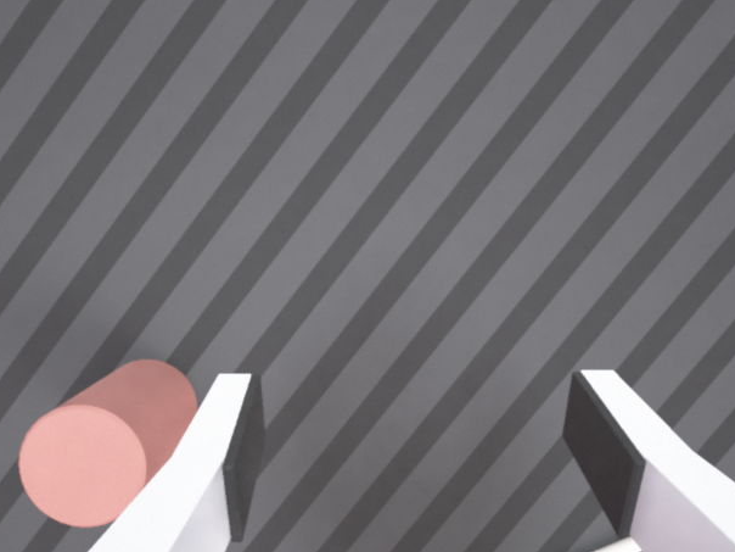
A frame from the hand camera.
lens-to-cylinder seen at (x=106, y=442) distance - 17.0 cm
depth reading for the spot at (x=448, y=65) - 21.5 cm
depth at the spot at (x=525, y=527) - 23.7 cm
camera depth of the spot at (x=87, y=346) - 22.5 cm
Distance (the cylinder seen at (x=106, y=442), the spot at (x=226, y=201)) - 10.0 cm
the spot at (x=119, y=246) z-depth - 22.1 cm
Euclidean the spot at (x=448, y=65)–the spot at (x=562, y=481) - 18.1 cm
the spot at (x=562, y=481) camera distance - 23.5 cm
